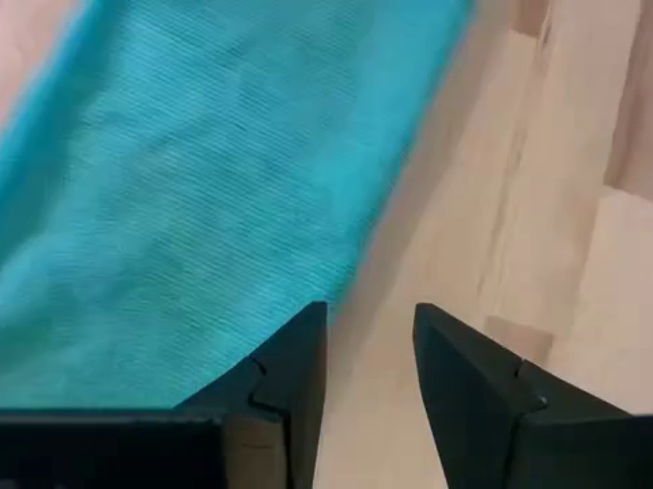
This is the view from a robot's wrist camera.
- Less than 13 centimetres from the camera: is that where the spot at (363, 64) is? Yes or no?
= No
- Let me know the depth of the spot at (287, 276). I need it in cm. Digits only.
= 16.9
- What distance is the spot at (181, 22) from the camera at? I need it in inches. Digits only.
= 6.9
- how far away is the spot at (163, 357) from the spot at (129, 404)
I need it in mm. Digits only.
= 20
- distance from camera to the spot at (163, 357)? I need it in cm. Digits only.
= 16.2
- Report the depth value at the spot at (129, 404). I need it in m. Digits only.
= 0.159
